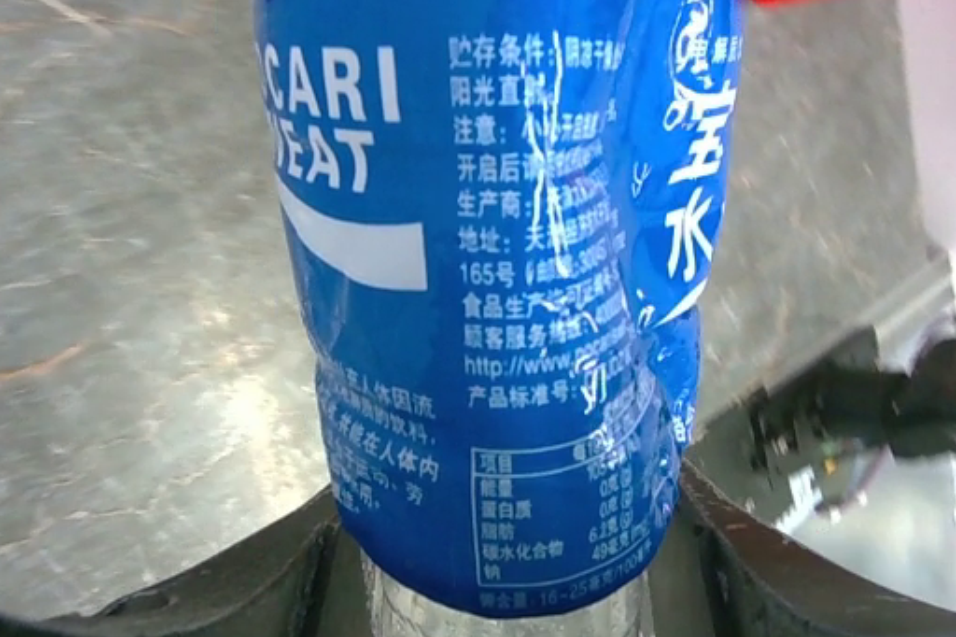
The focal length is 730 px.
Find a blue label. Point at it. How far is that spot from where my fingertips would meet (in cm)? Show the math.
Where the fingertips would meet: pixel (518, 453), depth ≈ 14.9 cm
Blue label: pixel (503, 129), depth ≈ 5.8 cm
Forward = object depth - fingertip depth = 5.8 - 14.9 = -9.1 cm
Right of the fingertips ≈ 0.0 cm
Down from the fingertips ≈ -3.8 cm
Total distance = sqrt(forward^2 + right^2 + down^2) = sqrt((-9.1)^2 + 0.0^2 + (-3.8)^2) = 9.9 cm
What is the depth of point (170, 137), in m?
0.287
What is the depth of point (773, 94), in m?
0.561
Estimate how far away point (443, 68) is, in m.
0.056
